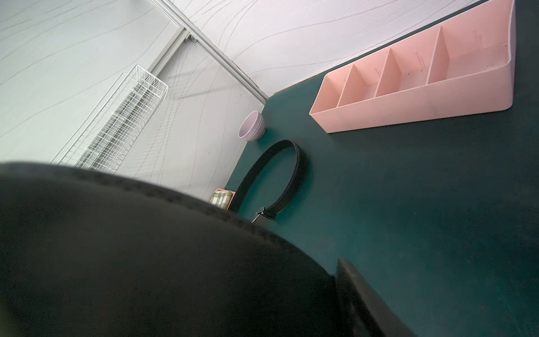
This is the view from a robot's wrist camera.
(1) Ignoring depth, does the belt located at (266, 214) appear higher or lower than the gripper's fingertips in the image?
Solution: Higher.
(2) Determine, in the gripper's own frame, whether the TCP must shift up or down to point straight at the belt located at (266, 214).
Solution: Down.
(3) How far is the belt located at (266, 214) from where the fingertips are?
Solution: 352 mm.
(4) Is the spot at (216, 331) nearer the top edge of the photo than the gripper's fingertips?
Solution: No.
